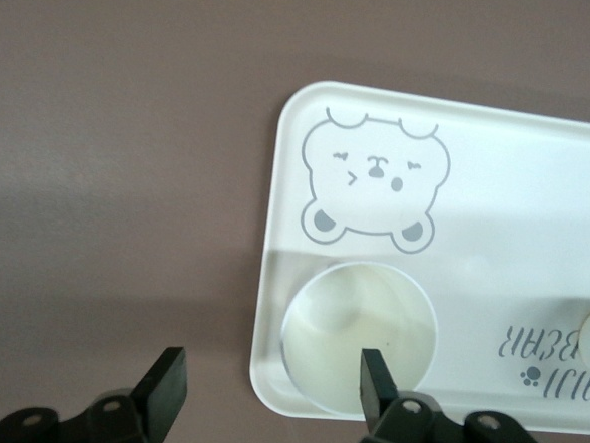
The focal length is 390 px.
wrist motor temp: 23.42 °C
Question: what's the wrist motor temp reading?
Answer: 23.42 °C

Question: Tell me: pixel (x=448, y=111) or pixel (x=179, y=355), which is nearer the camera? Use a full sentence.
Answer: When pixel (x=448, y=111) and pixel (x=179, y=355) are compared by distance to the camera, the closer is pixel (x=179, y=355).

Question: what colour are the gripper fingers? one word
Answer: Black

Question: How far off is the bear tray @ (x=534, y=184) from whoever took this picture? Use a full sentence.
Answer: Seen from the camera, the bear tray @ (x=534, y=184) lies at a depth of 27.1 cm.

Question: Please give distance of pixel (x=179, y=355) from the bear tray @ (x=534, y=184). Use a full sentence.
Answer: The distance of pixel (x=179, y=355) from the bear tray @ (x=534, y=184) is about 25.7 cm.

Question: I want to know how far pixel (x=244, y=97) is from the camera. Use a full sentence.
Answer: Relative to the camera, pixel (x=244, y=97) sits at a depth of 25.3 cm.

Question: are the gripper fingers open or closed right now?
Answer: The gripper fingers are open, with a wide gap between them.

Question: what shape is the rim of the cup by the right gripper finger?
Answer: The cup's rim is round.

